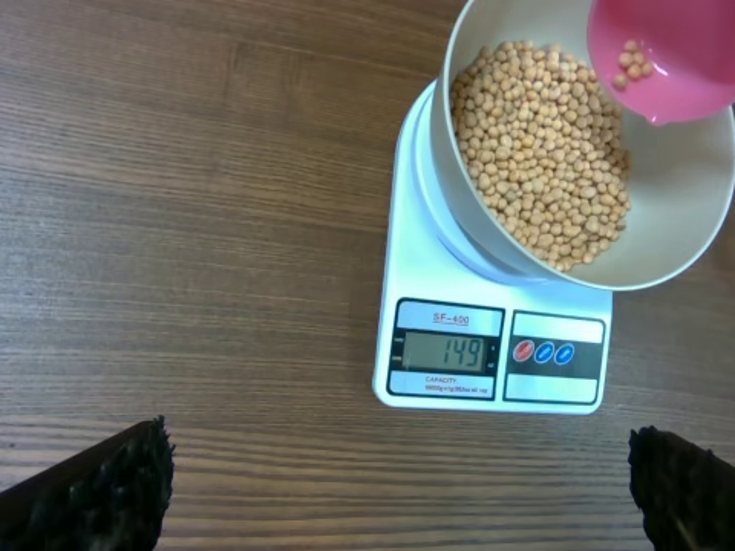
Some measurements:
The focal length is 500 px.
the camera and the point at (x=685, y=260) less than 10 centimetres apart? No
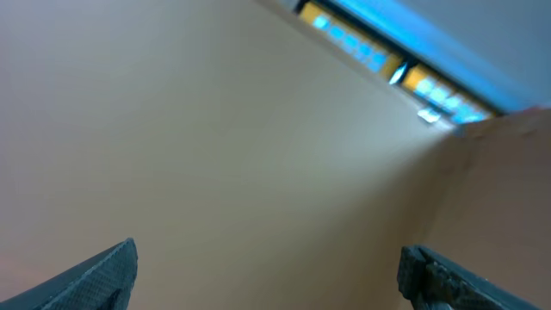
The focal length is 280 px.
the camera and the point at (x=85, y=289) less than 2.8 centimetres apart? No
